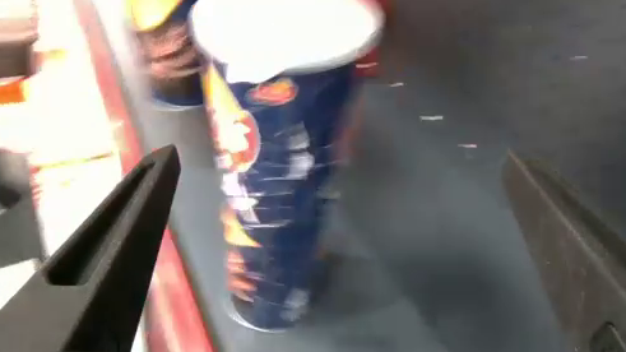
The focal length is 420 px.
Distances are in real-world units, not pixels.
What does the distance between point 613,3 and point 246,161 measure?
0.29 meters

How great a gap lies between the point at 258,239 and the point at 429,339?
0.15 metres

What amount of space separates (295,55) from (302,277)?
0.536 ft

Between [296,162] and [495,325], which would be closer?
[296,162]

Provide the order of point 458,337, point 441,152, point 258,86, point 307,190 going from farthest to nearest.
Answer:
1. point 441,152
2. point 458,337
3. point 307,190
4. point 258,86

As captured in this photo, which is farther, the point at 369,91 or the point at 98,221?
the point at 369,91

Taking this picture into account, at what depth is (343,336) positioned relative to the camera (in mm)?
304

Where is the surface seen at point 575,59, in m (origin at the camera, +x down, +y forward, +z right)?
(-0.096, 0.334, 0.215)

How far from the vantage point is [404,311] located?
0.32 metres

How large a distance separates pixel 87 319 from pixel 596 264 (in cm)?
9.4

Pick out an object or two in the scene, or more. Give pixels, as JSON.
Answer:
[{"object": "held can", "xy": [162, 8]}]

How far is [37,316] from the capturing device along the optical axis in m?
0.07

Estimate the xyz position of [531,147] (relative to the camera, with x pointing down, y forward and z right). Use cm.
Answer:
(-2.7, 39.0, 20.7)

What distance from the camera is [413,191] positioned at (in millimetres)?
414

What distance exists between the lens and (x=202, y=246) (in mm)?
354

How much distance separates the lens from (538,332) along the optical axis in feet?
1.03

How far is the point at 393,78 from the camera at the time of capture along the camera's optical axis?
518 millimetres

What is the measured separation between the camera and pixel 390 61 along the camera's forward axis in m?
0.51
